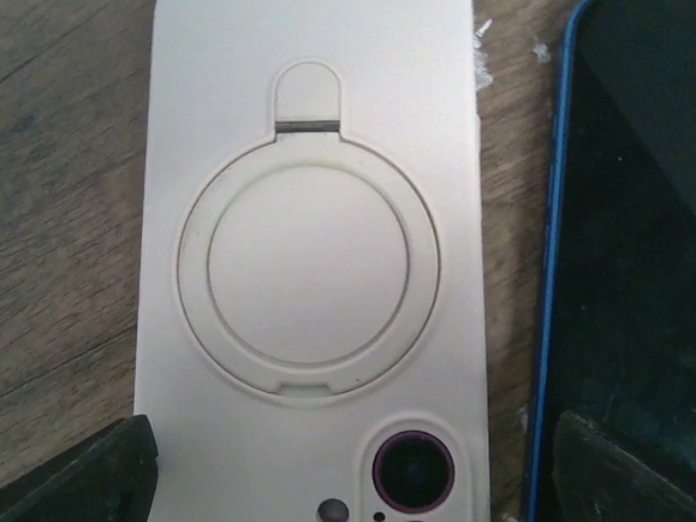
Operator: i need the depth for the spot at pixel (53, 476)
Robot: 6.7 cm.
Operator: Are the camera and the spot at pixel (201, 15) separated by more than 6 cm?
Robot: Yes.
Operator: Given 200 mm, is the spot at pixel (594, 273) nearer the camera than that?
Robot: Yes.
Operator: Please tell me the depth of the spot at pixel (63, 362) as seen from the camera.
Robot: It's 11.3 cm away.
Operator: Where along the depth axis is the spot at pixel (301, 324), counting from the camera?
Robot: 9.9 cm or so.
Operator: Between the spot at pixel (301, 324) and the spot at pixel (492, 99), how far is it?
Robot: It's about 7.1 cm.
